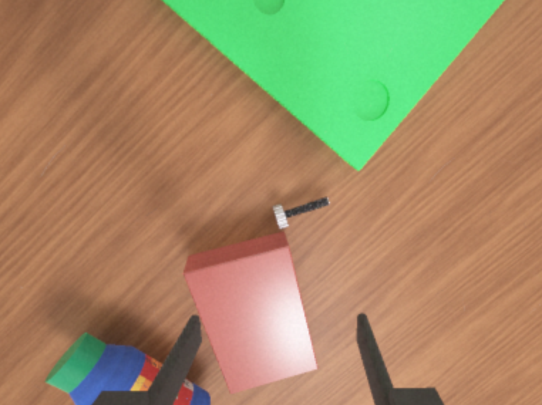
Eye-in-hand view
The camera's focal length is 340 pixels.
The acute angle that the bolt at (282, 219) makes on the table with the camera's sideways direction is 17°.
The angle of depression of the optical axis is 72°.
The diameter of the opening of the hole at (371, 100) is 2 centimeters.
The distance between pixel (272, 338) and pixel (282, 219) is 8 centimeters.
